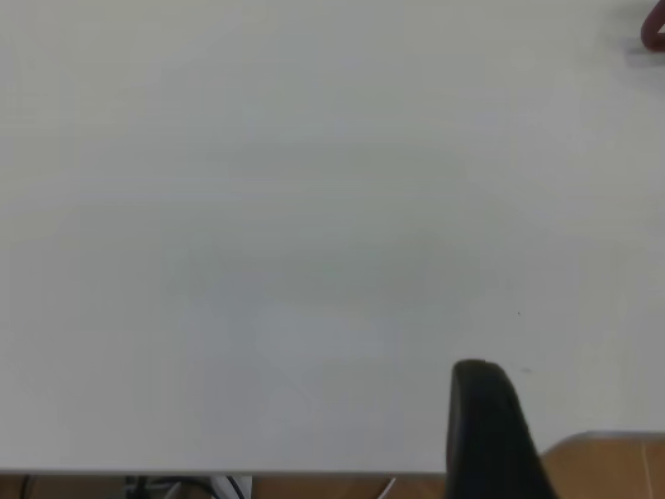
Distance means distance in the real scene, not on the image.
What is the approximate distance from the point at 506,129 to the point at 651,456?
108.6 cm

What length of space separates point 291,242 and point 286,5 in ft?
0.65

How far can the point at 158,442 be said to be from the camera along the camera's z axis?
45.9 centimetres

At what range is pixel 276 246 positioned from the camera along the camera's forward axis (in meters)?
0.51

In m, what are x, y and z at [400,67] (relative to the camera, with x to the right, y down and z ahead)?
(0.050, -0.133, 0.564)

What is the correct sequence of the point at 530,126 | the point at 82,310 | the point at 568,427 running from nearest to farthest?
the point at 568,427 → the point at 82,310 → the point at 530,126

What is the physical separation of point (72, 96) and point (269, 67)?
0.469 feet

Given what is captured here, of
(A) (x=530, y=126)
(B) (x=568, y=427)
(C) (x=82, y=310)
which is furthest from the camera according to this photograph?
(A) (x=530, y=126)

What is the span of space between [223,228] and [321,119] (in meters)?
0.11

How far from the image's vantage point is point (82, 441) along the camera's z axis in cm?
46.1

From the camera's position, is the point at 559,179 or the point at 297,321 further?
the point at 559,179

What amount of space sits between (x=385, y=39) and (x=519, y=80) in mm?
102

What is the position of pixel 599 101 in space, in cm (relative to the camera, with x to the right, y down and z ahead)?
(18.7, -10.4, 54.7)

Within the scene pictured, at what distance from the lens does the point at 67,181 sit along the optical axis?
20.98 inches

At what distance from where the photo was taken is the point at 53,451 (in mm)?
459

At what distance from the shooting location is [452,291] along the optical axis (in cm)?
49.2

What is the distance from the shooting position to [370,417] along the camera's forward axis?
462mm

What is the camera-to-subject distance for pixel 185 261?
1.660 ft

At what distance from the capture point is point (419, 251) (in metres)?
0.50

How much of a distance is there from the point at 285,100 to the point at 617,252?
0.25 m

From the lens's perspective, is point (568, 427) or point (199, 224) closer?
point (568, 427)

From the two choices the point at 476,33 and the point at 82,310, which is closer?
the point at 82,310

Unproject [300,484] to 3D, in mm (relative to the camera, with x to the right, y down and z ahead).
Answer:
(-58, 431, 1432)
